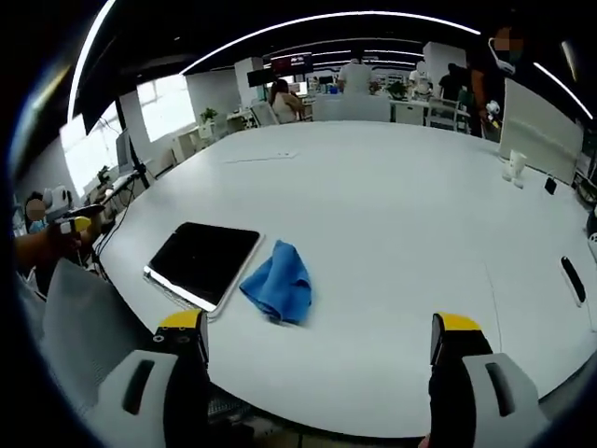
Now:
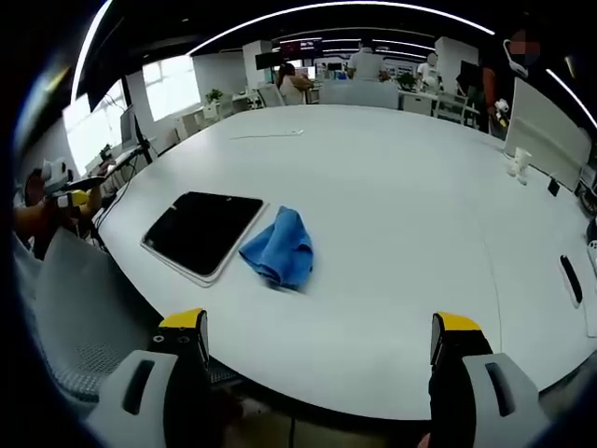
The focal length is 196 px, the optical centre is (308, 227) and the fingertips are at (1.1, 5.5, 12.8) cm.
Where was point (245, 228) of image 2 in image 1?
[244, 261]
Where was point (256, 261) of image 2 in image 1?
[256, 298]
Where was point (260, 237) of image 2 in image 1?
[259, 273]
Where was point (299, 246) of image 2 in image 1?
[297, 282]
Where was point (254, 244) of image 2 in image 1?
[253, 280]
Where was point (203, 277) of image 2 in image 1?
[207, 313]
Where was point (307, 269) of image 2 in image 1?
[306, 303]
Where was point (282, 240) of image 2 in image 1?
[280, 276]
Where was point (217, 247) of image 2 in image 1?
[219, 280]
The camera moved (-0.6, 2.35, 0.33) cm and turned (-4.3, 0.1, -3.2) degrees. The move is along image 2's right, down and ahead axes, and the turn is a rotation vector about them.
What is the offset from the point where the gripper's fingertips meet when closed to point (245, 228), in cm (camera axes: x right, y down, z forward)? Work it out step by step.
Same point in image 1: (244, 261)
Lens distortion: too large to triangulate
Depth ≈ 27.3 cm
Right of the camera ≈ -9.1 cm
Down from the camera ≈ 0.1 cm
From the fingertips = (right, down, depth) − fingertips = (-9.1, 0.1, 27.3) − (1.1, 5.5, 12.8) = (-10.2, -5.4, 14.5) cm
Between the fingers? no
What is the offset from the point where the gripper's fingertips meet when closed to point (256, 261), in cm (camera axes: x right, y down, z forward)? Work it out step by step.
Same point in image 1: (256, 298)
Lens distortion: too large to triangulate
Depth ≈ 23.0 cm
Right of the camera ≈ -6.4 cm
Down from the camera ≈ 4.2 cm
From the fingertips = (right, down, depth) − fingertips = (-6.4, 4.2, 23.0) − (1.1, 5.5, 12.8) = (-7.5, -1.3, 10.2) cm
Between the fingers? no
